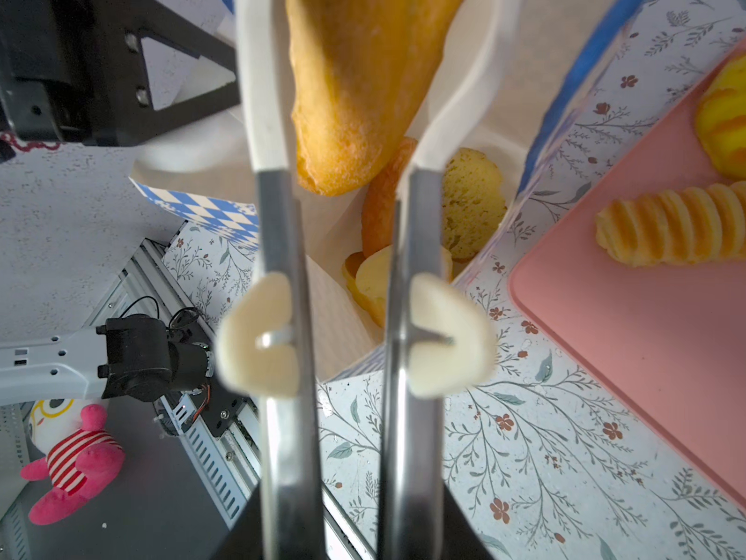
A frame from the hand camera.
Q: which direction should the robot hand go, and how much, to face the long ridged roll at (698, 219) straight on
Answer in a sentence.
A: Pointing the fingers straight at the long ridged roll at (698, 219) calls for a shift of 11.8 inches to the right and 0.2 inches up.
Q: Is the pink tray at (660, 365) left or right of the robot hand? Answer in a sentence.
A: Compared with the jaws, the pink tray at (660, 365) is off to the right.
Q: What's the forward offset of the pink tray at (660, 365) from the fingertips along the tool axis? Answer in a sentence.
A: Counting only the direction the gripper points, the pink tray at (660, 365) is ahead of the jaw tips by 6.0 inches.
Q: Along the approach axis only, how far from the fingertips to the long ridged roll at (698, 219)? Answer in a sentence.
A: The gripper's remaining advance to be level with the long ridged roll at (698, 219) is 7.6 inches.
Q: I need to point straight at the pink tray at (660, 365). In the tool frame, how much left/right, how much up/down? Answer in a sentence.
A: The in-plane displacement from the gripper axis to the pink tray at (660, 365) amounts to 11.0 inches to the right and 4.2 inches down.
